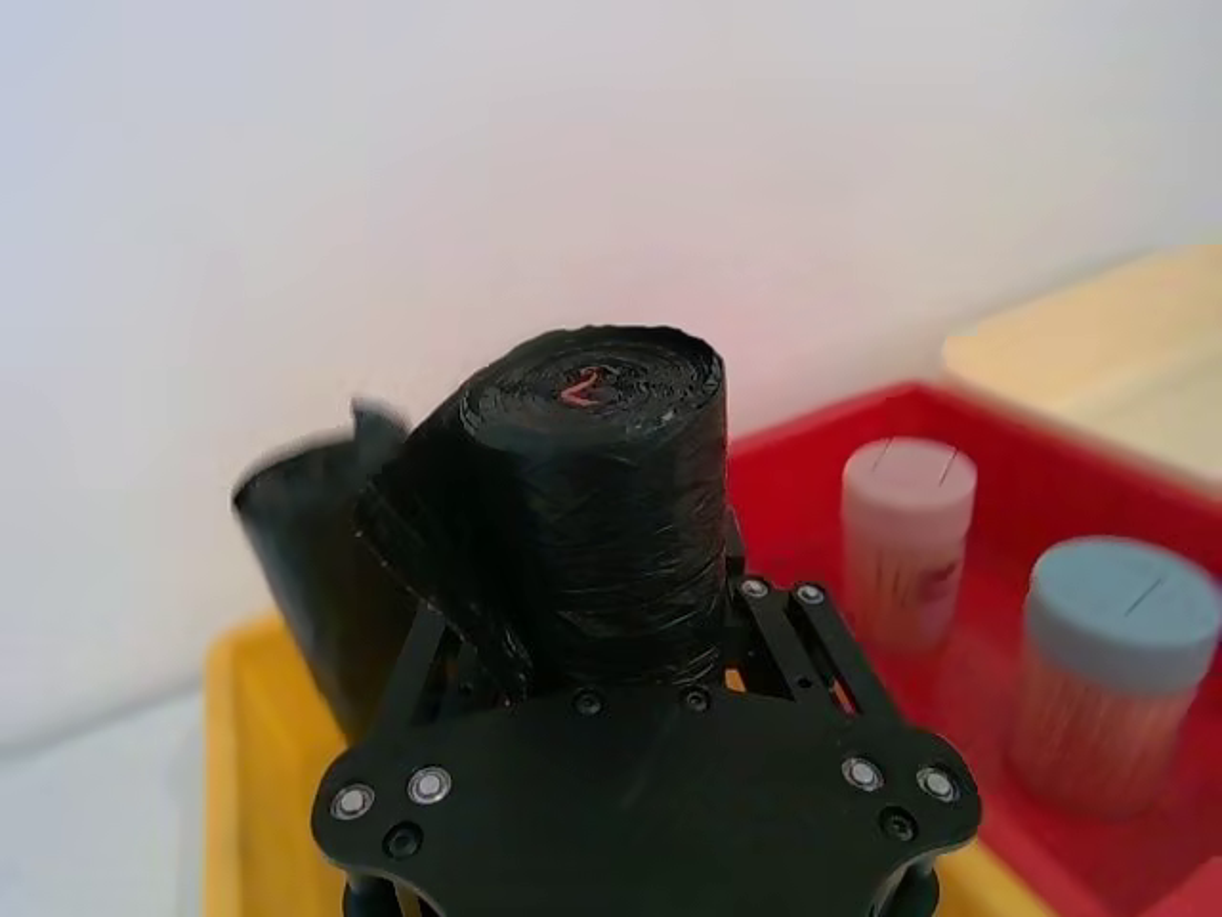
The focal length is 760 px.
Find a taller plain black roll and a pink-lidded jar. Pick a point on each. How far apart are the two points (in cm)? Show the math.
Taller plain black roll: pixel (583, 558), depth ~ 11.5 cm
Pink-lidded jar: pixel (909, 488), depth ~ 26.7 cm
Offset in the image plane ~ 11.0 cm
Depth offset = 26.7 - 11.5 = 15.2 cm
Straight-line distance = sqrt(offset in the image plane**2 + depth offset**2) = sqrt(11.0**2 + 15.2**2) = 18.8 cm
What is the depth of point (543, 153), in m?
0.340
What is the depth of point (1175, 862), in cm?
21.5
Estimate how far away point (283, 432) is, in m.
0.331
